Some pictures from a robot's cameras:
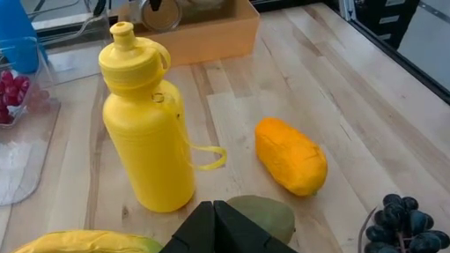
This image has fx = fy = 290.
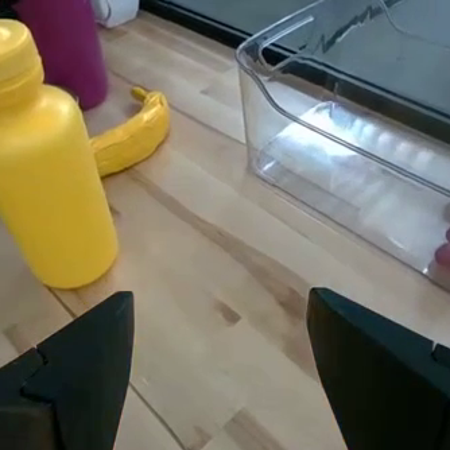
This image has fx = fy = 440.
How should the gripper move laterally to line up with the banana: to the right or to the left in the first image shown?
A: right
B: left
B
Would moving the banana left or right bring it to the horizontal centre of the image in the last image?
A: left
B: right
B
